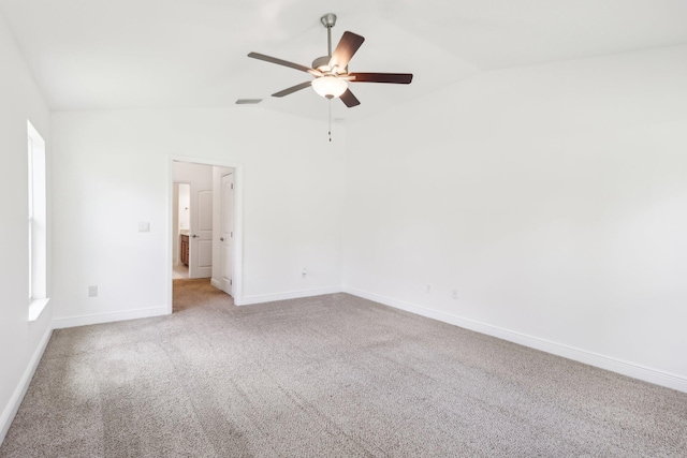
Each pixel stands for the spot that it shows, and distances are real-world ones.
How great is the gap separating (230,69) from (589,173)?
11.4 ft

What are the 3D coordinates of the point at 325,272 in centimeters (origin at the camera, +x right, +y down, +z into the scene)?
(-30, 74, 591)

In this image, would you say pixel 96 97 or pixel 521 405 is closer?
pixel 521 405

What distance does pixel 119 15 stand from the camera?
7.03 ft

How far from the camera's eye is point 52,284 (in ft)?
12.7

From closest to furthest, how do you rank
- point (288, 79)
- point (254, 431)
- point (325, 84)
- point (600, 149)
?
point (254, 431), point (325, 84), point (600, 149), point (288, 79)

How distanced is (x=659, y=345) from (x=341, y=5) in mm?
3668

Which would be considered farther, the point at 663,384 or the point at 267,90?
the point at 267,90

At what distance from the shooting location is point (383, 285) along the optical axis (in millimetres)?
5336

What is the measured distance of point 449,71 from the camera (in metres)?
3.89

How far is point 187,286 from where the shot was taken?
636 cm

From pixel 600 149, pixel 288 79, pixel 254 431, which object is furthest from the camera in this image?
pixel 288 79

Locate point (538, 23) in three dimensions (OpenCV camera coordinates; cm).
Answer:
(148, -156, 267)

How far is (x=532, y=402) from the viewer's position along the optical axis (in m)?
2.53

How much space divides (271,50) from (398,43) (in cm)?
117

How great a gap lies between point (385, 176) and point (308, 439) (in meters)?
3.87

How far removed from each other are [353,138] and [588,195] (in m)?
3.57

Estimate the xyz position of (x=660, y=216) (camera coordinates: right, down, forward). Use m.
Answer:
(2.56, -0.10, 2.85)

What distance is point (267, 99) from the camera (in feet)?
15.5

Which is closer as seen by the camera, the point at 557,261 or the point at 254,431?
the point at 254,431

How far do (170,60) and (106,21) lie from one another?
2.39 ft

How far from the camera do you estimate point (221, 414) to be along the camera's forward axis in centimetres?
232

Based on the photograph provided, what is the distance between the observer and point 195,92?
391 cm
